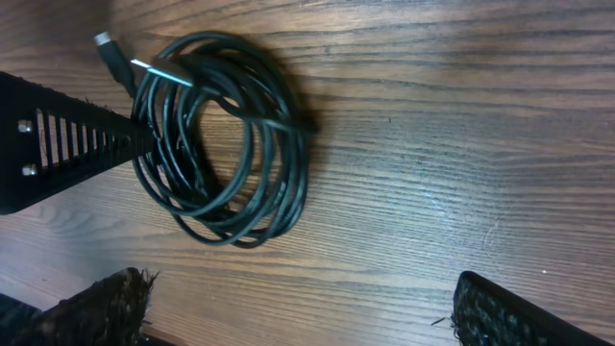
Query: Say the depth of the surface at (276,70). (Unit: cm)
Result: Around 16.8 centimeters.
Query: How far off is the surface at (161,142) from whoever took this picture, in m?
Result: Around 0.210 meters.
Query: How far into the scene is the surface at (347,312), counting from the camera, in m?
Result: Around 0.245 meters.
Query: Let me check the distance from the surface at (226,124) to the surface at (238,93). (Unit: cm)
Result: Around 4.2 centimeters.
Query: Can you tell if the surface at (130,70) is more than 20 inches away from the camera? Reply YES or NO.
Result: NO.
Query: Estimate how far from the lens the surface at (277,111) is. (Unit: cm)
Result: Around 17.0 centimeters.
